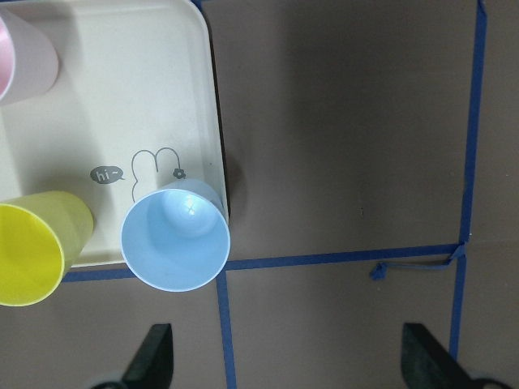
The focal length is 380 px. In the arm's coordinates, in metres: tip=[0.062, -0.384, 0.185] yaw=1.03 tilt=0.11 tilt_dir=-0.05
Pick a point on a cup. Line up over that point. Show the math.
Cup: at (47, 226)
Where the gripper would land: (264, 213)
Gap right in the image ≈ -0.152 m
Gap up in the image ≈ 0.020 m (measured parallel to the ground, though from here the point appears below the landing spot)
Image right, in the arm's axes = (cos(yaw), sin(yaw)) = (cos(1.03), sin(1.03)) = (0.515, 0.857)
Image up, in the arm's axes = (-sin(yaw), cos(yaw)) = (-0.857, 0.515)
Move = gap right · image right + gap up · image up = -0.152 · (0.515, 0.857) + 0.020 · (-0.857, 0.515) = (-0.095, -0.120) m
New position = tip + move = (0.062, -0.384) + (-0.095, -0.120) = (-0.033, -0.504) m
Distance to move = √((-0.095)² + (-0.120)²) = 0.153 m
Lined up before the move (within 0.02 m)? 0.153 ≥ 0.02, so no
